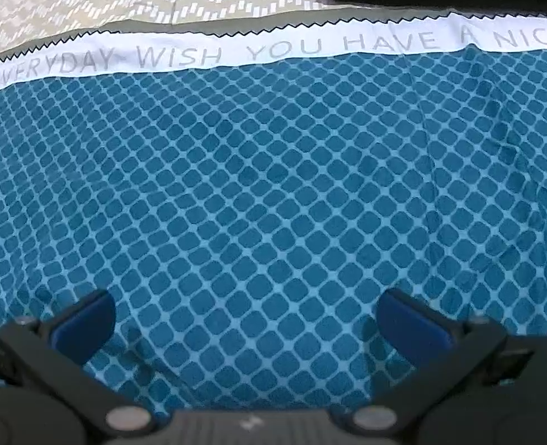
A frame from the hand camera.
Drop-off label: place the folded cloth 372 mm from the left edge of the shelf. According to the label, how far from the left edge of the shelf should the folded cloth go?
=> The folded cloth should go 372 mm from the left edge of the shelf.
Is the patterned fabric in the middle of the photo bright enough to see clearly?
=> Yes, it's well lit
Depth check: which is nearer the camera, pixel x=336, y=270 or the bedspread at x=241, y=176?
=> Pixel x=336, y=270, it seems.
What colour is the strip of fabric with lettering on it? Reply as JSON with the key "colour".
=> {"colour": "white"}
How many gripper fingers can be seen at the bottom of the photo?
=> Two
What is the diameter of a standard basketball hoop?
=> A standard basketball hoop is 18 inches (about 46 cm) in diameter.
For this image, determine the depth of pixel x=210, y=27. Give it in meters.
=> That's 0.295 m.
